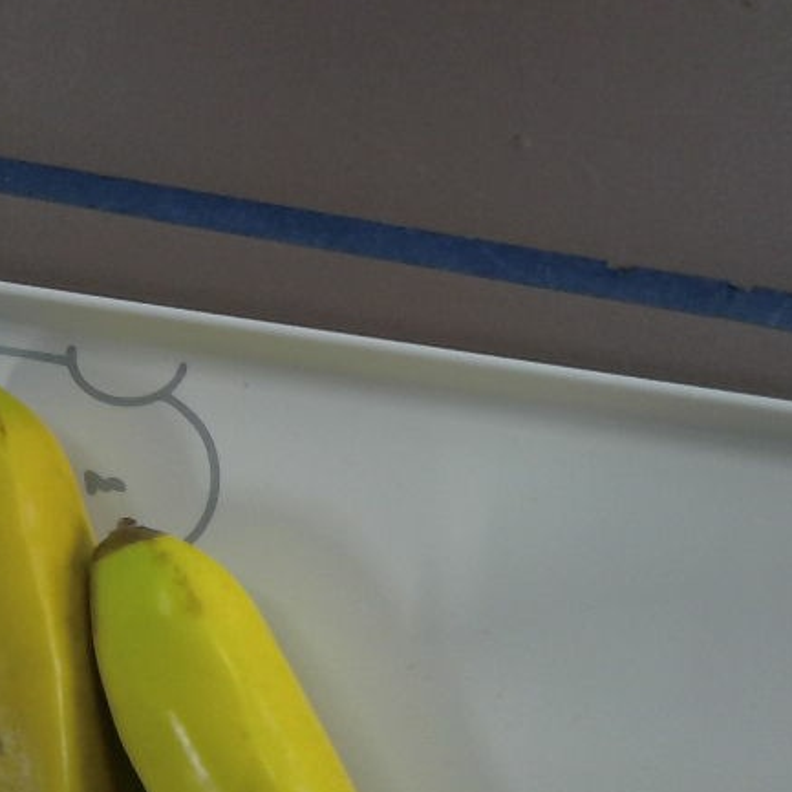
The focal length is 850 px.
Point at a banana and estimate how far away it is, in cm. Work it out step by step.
Position in the image: (216, 723)
Edges: (117, 727), (277, 642)
Span in pixels = sqrt((277 - 117)^2 + (727 - 642)^2) = 181 px
Real span ≈ 3.6 cm
Distance from the camera = focal length * real span / span in pixels = 850 * 3.6 / 181 = 16.9 cm
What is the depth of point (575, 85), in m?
0.224
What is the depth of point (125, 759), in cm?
17.6
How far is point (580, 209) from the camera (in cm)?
21.8
